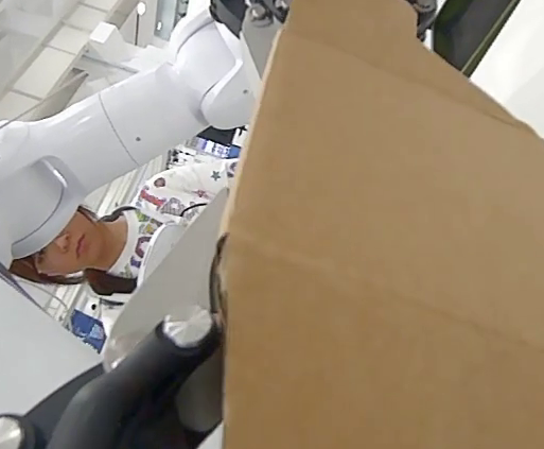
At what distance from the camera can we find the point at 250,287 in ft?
0.21

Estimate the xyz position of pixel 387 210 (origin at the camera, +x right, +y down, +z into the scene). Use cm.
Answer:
(1.9, -0.3, 8.2)

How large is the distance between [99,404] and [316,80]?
0.07 metres

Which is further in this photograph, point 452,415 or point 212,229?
point 212,229

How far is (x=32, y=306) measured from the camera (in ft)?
1.47

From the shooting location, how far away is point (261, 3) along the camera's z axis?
17.0cm

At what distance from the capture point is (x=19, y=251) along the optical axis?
542 mm

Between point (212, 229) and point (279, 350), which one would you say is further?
point (212, 229)

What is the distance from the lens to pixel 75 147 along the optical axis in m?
0.53

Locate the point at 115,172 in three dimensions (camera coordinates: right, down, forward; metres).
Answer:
(-0.176, -0.062, 0.557)

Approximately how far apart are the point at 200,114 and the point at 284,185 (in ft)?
1.51

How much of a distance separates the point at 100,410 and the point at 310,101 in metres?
0.07

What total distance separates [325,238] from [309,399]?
0.079 ft

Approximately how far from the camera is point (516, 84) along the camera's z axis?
1.569ft

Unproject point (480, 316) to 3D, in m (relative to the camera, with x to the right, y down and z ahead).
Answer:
(0.030, 0.013, 0.073)

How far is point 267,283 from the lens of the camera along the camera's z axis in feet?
0.22

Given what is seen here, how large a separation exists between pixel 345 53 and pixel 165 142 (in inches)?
17.62

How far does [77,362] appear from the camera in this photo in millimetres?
441

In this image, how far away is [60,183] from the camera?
551 mm

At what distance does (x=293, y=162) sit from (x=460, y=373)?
0.134 ft
